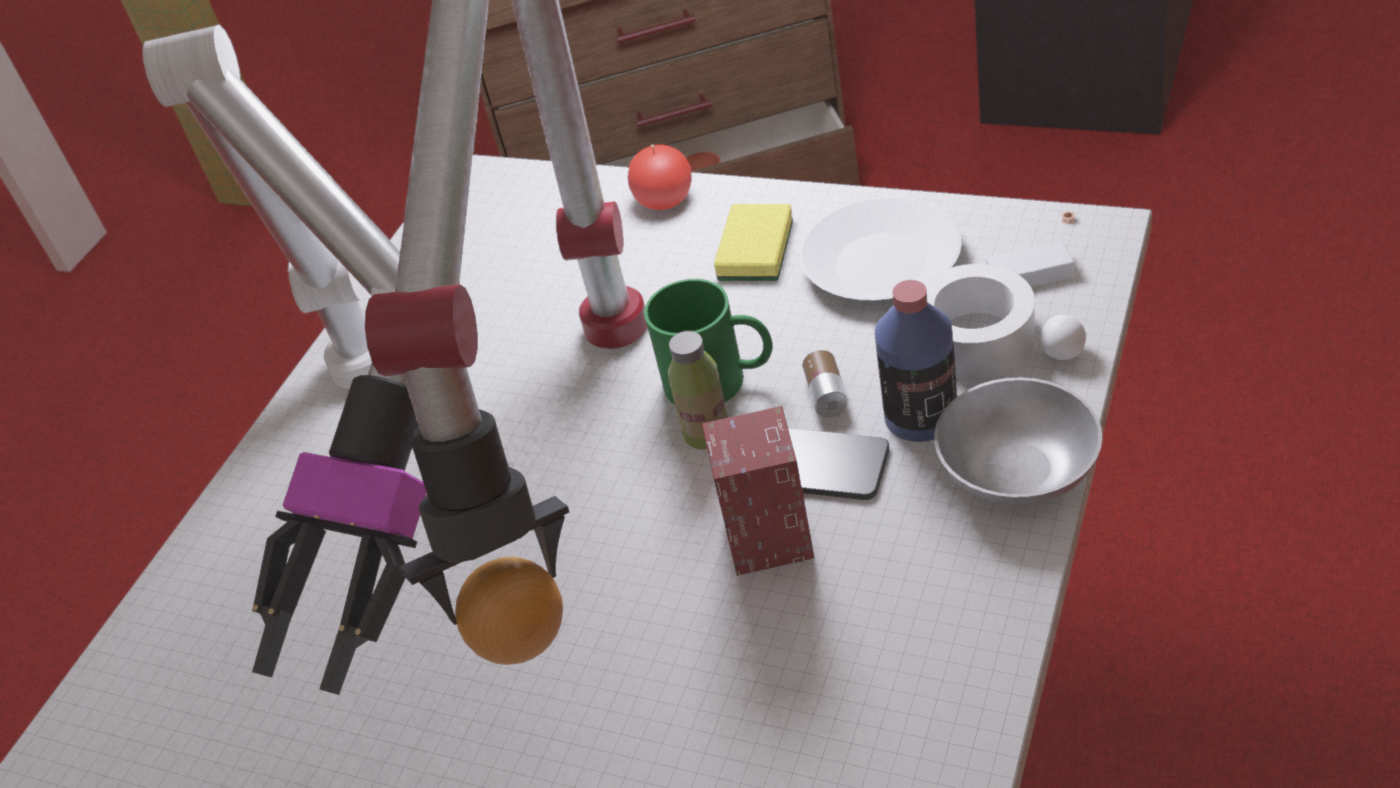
range to the bowl at pixel column 1018, row 441 - 4.5 feet.
closest between point column 486, row 436 and the battery at pixel column 825, row 383 - Point column 486, row 436.
foreground pick, point column 7, row 113 vs point column 1109, row 376 - Point column 1109, row 376.
the ball at pixel column 1063, row 337 observed depth - 4.6 feet.
lens-to-bottle at pixel column 694, row 387 distance - 4.5 feet.
